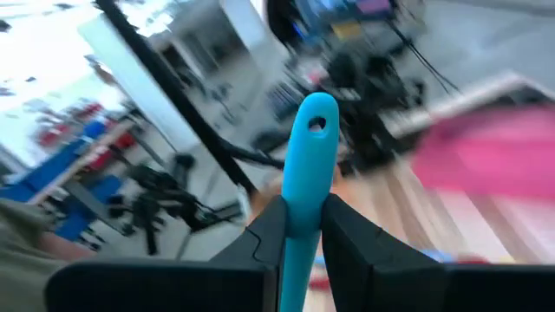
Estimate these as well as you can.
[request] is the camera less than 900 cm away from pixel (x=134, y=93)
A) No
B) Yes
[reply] B
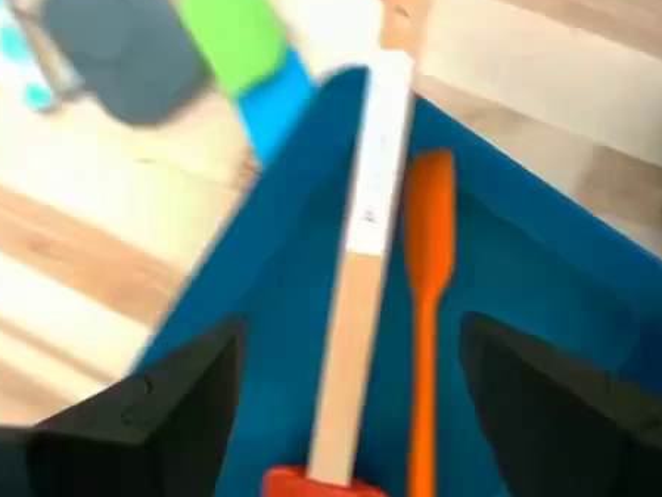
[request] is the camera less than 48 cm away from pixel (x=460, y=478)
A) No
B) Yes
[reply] B
